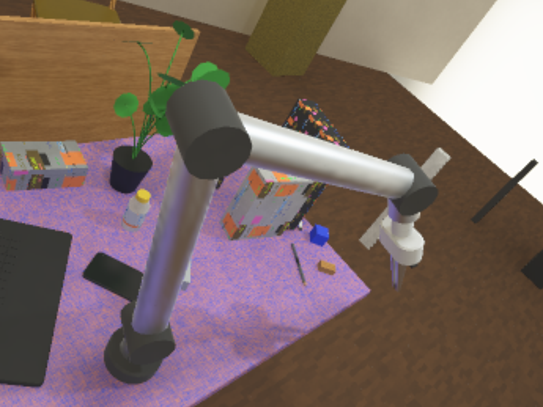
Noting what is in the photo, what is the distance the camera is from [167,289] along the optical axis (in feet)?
2.424

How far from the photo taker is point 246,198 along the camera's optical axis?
3.948ft

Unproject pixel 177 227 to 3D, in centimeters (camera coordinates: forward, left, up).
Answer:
(64.5, 12.1, -3.0)

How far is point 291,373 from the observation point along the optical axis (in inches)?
85.21

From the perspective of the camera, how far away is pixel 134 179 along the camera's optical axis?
46.23 inches

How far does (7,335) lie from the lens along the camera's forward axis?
82.9 centimetres

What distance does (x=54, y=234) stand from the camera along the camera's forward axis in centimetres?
101.4

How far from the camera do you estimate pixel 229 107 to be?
1.821 feet

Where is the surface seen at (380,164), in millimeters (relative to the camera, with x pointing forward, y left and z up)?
(815, -172, 63)

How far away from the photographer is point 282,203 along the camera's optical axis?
1247mm

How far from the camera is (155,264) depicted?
27.82 inches

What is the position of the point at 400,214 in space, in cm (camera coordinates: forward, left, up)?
(95.0, -23.8, -2.0)
